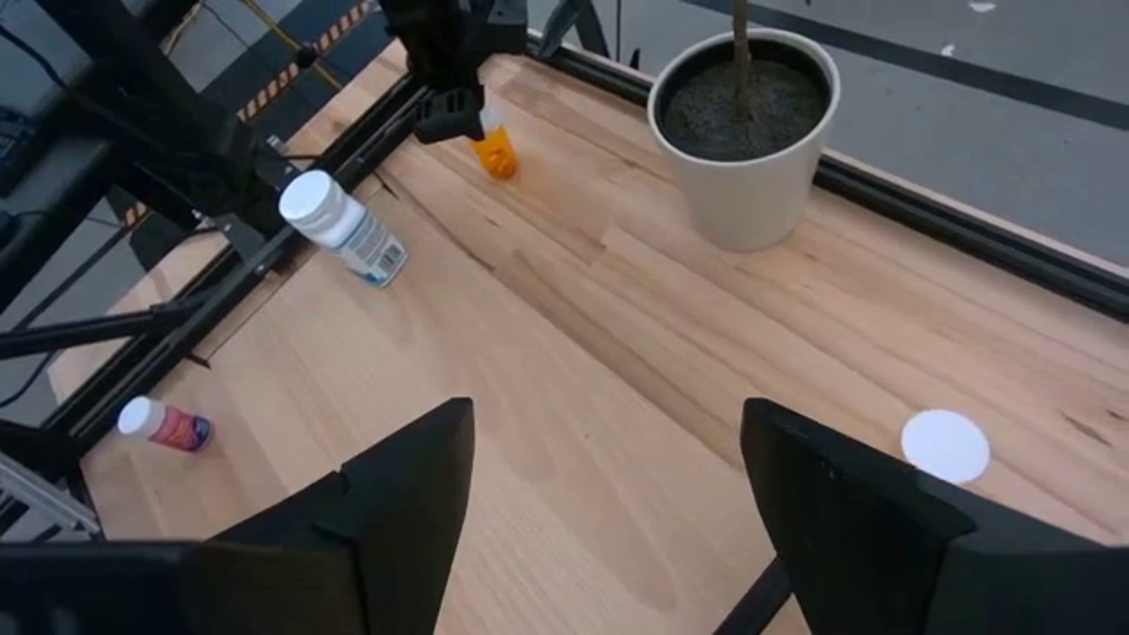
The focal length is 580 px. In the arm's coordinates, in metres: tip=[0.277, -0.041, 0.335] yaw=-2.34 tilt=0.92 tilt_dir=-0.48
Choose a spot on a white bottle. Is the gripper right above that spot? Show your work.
White bottle: at (327, 214)
Where the gripper would land: (725, 551)
Error right in the image ≈ -0.211 m
Error up in the image ≈ 0.199 m
Image right, in the arm's axes = (cos(yaw), sin(yaw)) = (cos(-2.34), sin(-2.34)) = (-0.696, -0.718)
Image up, in the arm's axes = (-sin(yaw), cos(yaw)) = (0.718, -0.696)
Move = error right × image right + error up × image up = -0.211 × (-0.696, -0.718) + 0.199 × (0.718, -0.696) = (0.290, 0.013) m
Target = tip + move = (0.277, -0.041) + (0.290, 0.013) = (0.567, -0.028) m
Length of the move = √(0.290² + 0.013²) = 0.290 m
Lined up (within 0.02 m)? 0.290 ≥ 0.02, so no
